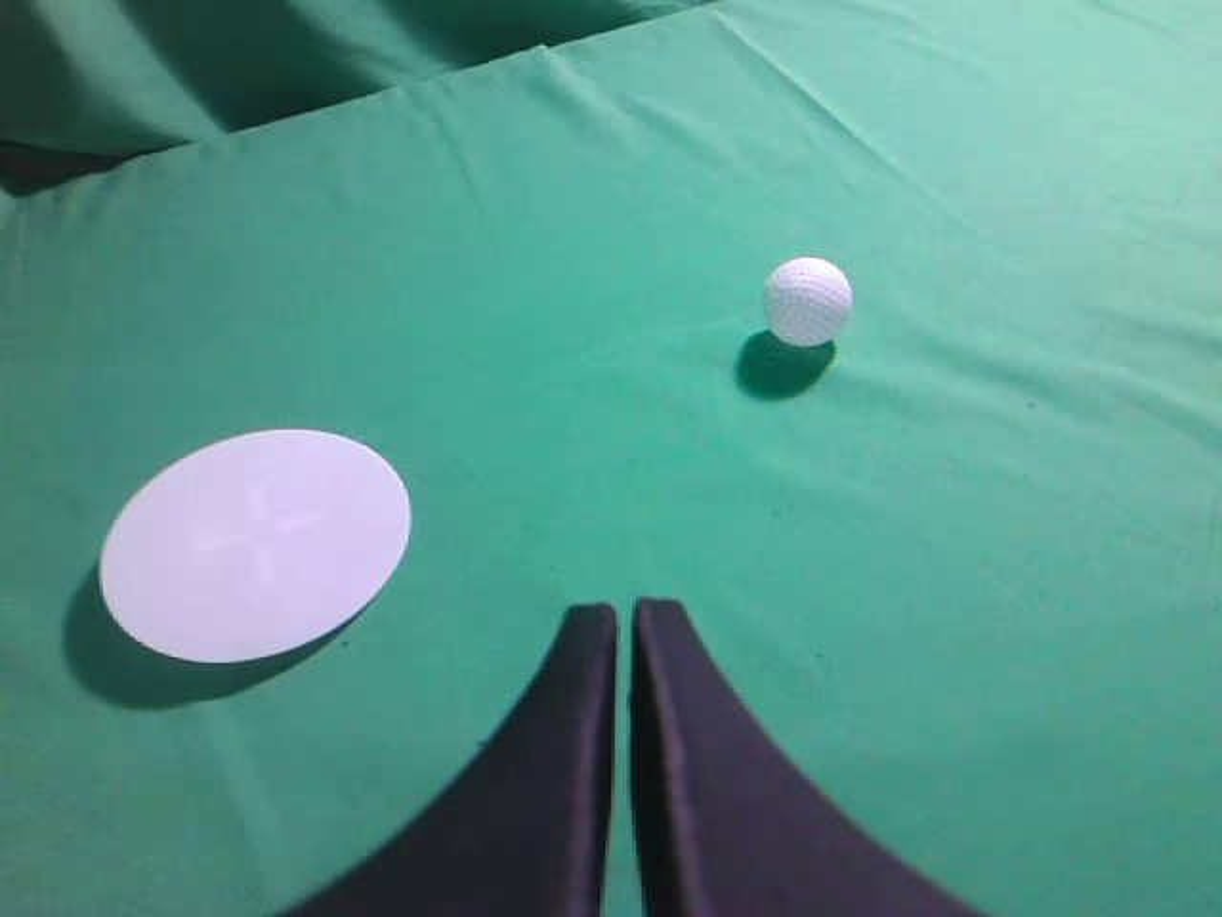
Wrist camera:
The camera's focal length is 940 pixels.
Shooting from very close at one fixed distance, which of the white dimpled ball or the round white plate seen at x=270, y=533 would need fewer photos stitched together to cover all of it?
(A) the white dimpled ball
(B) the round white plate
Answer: (A)
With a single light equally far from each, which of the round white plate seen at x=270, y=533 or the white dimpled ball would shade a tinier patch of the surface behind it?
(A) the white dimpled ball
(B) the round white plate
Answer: (A)
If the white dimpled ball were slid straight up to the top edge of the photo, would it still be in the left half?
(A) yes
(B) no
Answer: (B)
